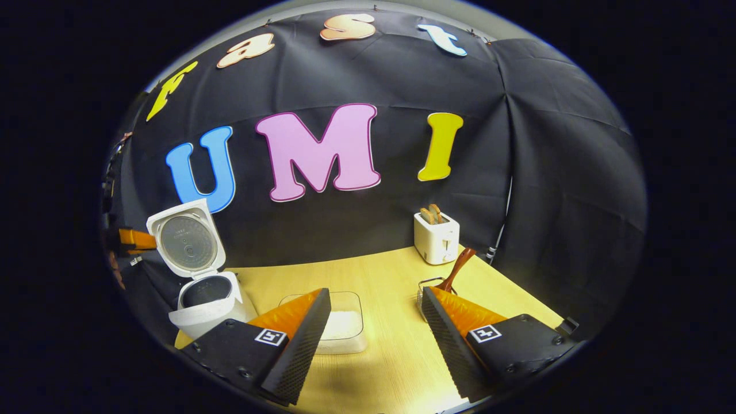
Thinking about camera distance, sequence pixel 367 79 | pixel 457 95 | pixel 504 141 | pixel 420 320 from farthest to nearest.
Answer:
1. pixel 504 141
2. pixel 457 95
3. pixel 367 79
4. pixel 420 320

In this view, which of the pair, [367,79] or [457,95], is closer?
[367,79]

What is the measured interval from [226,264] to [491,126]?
1.302 m

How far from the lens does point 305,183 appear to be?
530 mm

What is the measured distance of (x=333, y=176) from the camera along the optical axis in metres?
0.542

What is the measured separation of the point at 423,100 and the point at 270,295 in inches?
35.77

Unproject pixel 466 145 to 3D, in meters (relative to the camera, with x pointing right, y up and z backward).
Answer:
(0.375, 0.295, -0.608)

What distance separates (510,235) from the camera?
0.633 meters

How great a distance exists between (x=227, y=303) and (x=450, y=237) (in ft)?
2.137

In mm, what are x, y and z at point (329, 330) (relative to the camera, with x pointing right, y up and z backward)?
(-96, -320, -354)

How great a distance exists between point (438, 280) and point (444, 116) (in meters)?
0.596

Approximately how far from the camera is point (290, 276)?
636mm

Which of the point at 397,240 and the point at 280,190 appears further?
the point at 397,240

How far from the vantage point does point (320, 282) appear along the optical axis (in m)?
0.591

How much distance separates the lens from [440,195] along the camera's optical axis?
2.291ft

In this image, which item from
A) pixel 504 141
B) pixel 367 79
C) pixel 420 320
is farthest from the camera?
pixel 504 141

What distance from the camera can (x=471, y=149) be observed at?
2.029ft

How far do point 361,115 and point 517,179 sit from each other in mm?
653

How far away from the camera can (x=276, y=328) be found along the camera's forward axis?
78 millimetres

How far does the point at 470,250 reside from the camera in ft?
1.217

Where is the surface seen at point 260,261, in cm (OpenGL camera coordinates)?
(-45.8, -23.4, -65.6)

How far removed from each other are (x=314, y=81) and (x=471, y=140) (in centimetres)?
60.8

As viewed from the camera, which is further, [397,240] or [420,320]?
[397,240]
